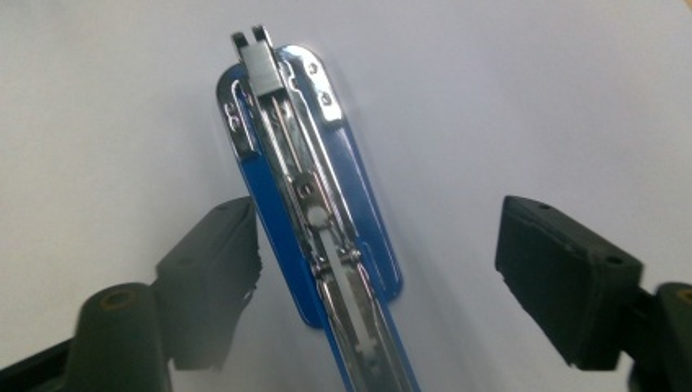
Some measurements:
How far is the spot at pixel (616, 280) from me, looking through this camera, in centimetres?
Answer: 6.5 cm
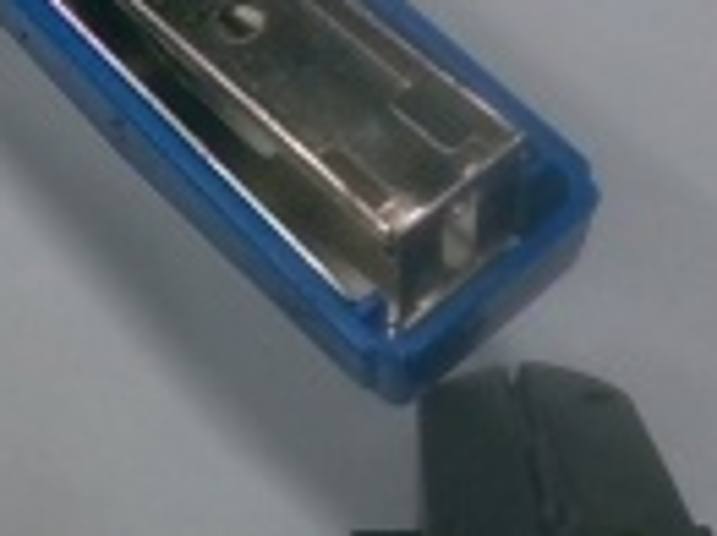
How far is the spot at pixel (670, 194) from me, looking through this camera, in centimetres?
Answer: 13.3 cm
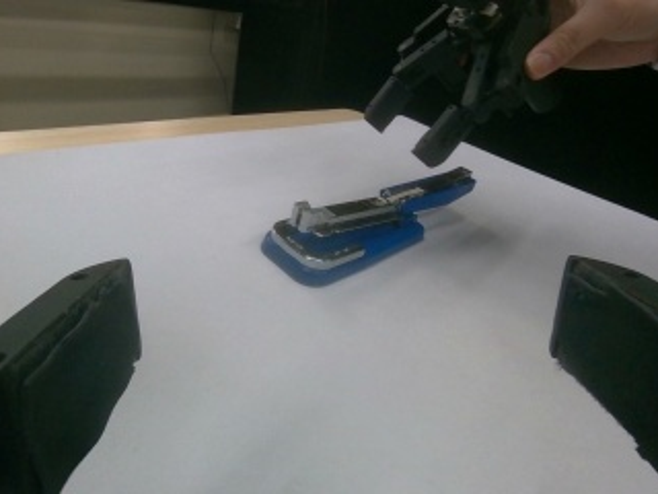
How far is the spot at pixel (227, 38) from me, looking through this camera, in centimetres?
Answer: 156.1 cm
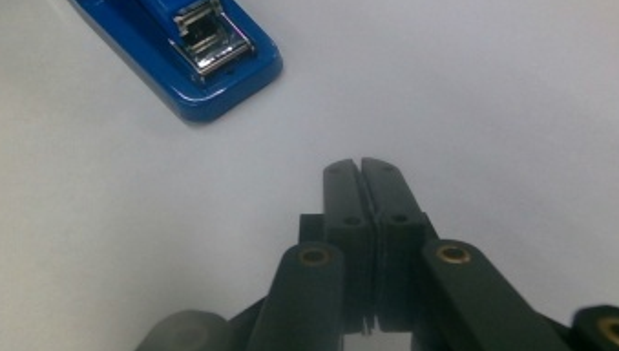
How far is the spot at pixel (596, 189) from me, looking through this camera, in centimetres?
Answer: 14.8 cm
